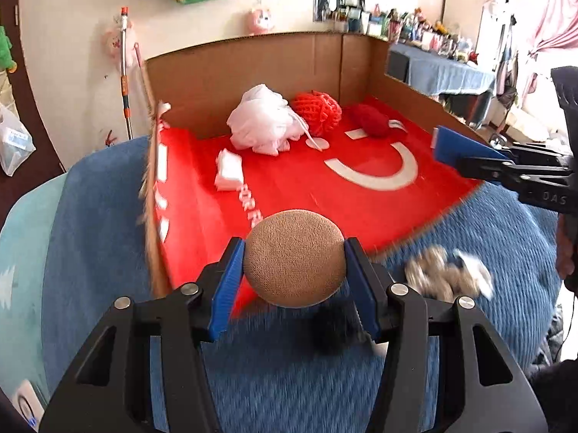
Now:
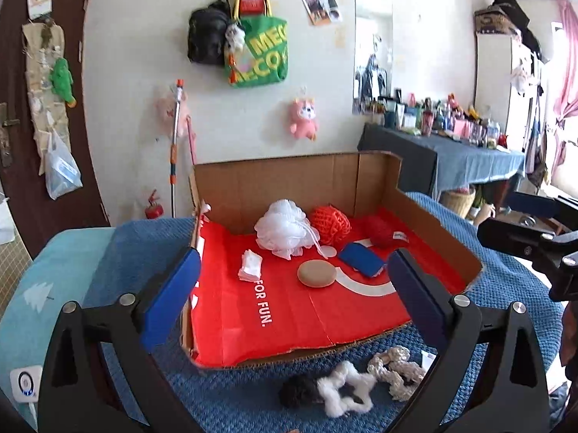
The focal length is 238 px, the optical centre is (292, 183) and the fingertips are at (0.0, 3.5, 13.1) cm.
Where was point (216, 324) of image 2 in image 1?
[197, 250]
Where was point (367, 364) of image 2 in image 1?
[405, 273]
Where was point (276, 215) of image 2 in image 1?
[253, 102]
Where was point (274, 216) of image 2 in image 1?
[251, 103]
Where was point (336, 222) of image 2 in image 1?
[326, 106]
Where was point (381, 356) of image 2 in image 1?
[418, 262]
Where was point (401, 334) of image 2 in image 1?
[429, 236]
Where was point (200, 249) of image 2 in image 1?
[162, 159]
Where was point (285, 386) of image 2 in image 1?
[315, 325]
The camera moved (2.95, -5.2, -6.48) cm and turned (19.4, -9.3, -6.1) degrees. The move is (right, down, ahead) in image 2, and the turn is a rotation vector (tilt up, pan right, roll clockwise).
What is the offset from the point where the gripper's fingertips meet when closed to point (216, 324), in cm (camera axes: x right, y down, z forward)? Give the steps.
Match in image 1: (197, 250)
Lens distortion: too large to triangulate
Depth: about 22.5 cm
Right of the camera: about -8.7 cm
Down from the camera: about 16.0 cm
From the fingertips = (right, down, depth) - fingertips = (-8.7, 16.0, 22.5) - (0.0, 3.5, 13.1) = (-8.7, 12.5, 9.4) cm
Is that point where the fingertips would close? no
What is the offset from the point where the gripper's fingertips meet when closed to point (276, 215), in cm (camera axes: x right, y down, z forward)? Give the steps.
Match in image 1: (253, 102)
Lens distortion: too large to triangulate
Depth: about 35.5 cm
Right of the camera = (x - centre x) * depth / focal length = (276 - 292) * 35.5 / 238 = -2.4 cm
Down from the camera = (y - centre y) * depth / focal length = (215 - 183) * 35.5 / 238 = 4.8 cm
From the fingertips = (right, down, depth) - fingertips = (-2.4, 4.8, 35.5) - (0.0, 3.5, 13.1) = (-2.4, 1.3, 22.4) cm
Is that point where the fingertips would close? no
